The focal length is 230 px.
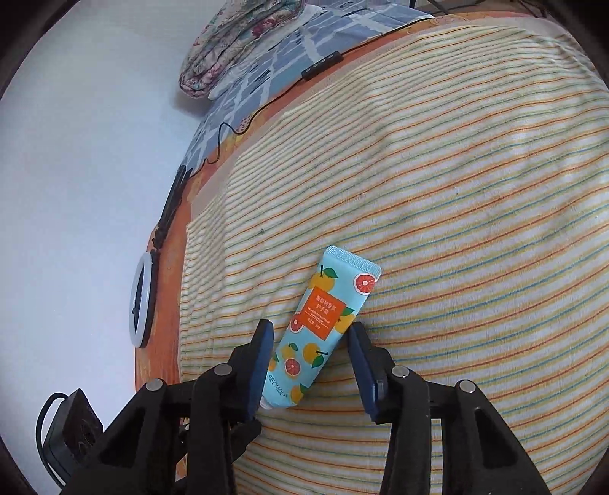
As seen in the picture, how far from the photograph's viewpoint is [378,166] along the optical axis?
0.133 m

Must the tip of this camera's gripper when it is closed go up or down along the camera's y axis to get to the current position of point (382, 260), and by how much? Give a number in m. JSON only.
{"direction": "up", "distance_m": 0.039}

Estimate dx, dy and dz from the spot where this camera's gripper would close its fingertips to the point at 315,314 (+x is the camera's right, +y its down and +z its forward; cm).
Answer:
(0.4, -1.0, -0.6)

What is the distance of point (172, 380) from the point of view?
293mm

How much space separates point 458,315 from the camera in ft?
0.285

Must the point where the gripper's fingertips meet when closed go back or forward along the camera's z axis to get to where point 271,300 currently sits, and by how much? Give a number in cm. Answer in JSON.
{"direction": "forward", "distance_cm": 3.4}

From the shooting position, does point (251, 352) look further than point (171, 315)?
No

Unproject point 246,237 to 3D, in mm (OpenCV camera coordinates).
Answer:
(-53, -24, 201)

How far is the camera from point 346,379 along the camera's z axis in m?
0.113

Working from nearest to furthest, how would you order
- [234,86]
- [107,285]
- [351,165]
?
[351,165], [107,285], [234,86]

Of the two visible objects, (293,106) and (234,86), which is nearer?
(293,106)

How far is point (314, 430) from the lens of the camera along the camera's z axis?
0.115 metres

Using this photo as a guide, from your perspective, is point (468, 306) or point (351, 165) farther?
point (351, 165)

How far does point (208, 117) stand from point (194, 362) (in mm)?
1035

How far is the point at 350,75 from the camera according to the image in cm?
17.0

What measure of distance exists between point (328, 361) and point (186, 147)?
114.8 cm

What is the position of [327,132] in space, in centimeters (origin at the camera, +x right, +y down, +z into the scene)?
(1.8, -10.8, 17.0)

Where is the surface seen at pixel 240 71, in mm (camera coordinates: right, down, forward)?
(-295, -866, 754)

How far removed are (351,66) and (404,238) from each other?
202mm

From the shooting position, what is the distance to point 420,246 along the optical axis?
0.107 m

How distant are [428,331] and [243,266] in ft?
0.497

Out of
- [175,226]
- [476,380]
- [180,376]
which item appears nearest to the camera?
[476,380]

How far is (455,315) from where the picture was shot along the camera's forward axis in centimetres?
8.8

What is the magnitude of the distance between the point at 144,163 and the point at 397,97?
980 millimetres

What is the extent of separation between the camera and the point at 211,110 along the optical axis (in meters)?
0.860

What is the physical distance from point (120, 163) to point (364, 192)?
0.971 m

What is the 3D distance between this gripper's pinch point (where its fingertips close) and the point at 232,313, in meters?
0.087
